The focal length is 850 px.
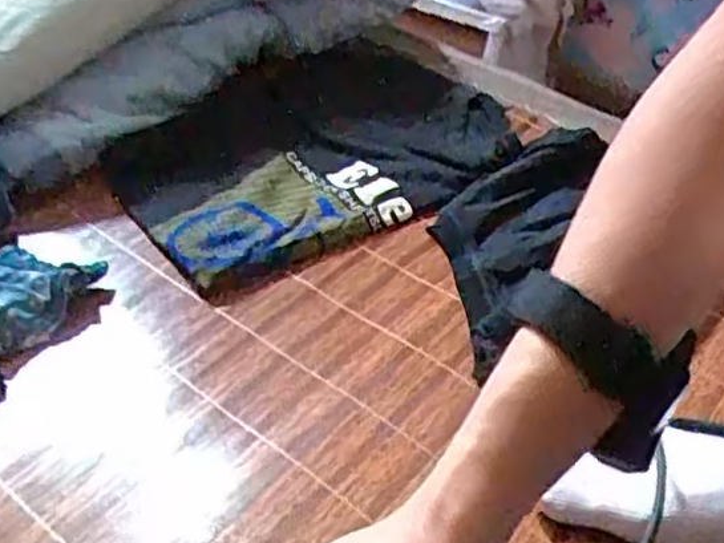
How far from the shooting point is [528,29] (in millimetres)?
1191

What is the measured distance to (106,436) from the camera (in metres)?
0.523

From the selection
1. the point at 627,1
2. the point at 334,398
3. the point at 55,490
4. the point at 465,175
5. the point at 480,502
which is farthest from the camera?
the point at 627,1

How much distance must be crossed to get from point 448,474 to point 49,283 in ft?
1.159

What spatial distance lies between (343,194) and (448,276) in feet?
0.369

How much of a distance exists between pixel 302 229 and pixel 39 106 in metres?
0.237

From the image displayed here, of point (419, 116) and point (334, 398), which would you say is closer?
point (334, 398)

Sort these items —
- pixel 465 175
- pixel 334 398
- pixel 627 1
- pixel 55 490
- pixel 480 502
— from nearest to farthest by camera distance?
1. pixel 480 502
2. pixel 55 490
3. pixel 334 398
4. pixel 465 175
5. pixel 627 1

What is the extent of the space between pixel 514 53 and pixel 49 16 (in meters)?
0.714

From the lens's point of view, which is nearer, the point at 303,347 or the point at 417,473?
the point at 417,473

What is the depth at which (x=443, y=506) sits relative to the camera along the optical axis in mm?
323

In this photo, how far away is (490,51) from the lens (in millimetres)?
1185

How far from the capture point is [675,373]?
1.175 ft

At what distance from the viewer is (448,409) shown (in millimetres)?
547

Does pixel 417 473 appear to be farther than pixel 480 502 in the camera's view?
Yes

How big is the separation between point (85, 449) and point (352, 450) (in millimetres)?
160

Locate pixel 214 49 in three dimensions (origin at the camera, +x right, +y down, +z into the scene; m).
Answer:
(-0.133, -0.200, 0.771)

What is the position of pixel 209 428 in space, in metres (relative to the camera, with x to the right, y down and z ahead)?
(-0.095, 0.097, 0.532)

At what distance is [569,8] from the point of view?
3.888ft

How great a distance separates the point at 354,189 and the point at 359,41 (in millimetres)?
234

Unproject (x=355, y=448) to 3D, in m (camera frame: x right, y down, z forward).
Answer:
(-0.004, 0.108, 0.525)

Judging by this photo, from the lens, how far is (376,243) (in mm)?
663

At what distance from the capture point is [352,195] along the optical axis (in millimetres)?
684
